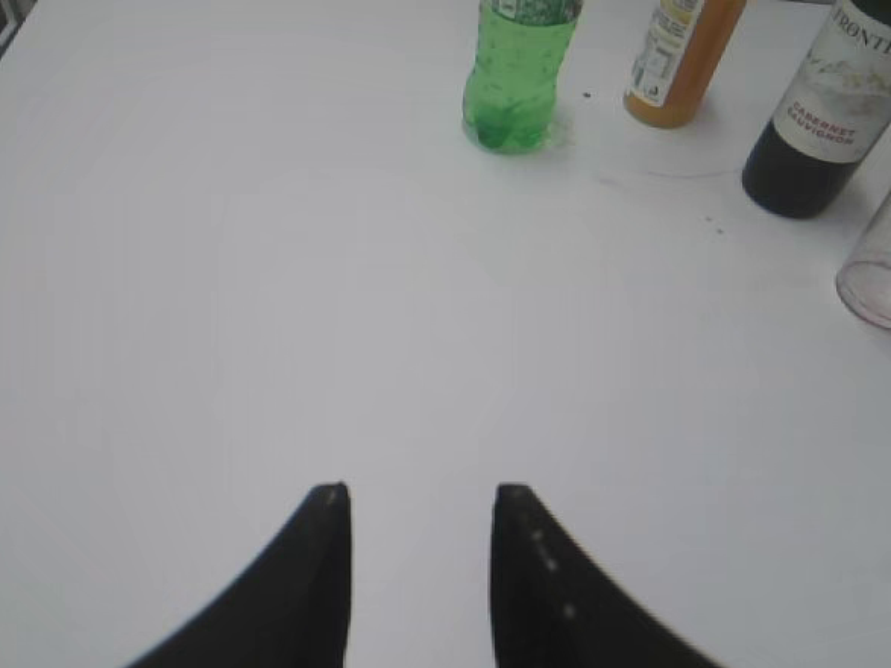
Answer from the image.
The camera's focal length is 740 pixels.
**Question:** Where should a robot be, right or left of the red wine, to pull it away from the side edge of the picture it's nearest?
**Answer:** left

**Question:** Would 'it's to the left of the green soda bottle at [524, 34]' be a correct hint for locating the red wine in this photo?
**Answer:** no

